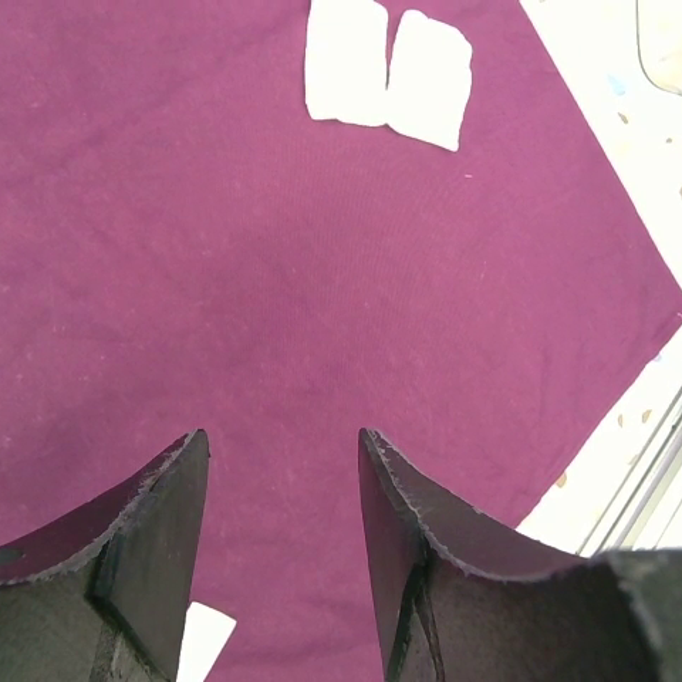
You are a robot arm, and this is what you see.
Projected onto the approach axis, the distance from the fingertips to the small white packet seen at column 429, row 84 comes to 24.0 cm.
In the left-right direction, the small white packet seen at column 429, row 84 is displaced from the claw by 7.6 cm right.
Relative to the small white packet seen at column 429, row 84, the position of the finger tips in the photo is lower.
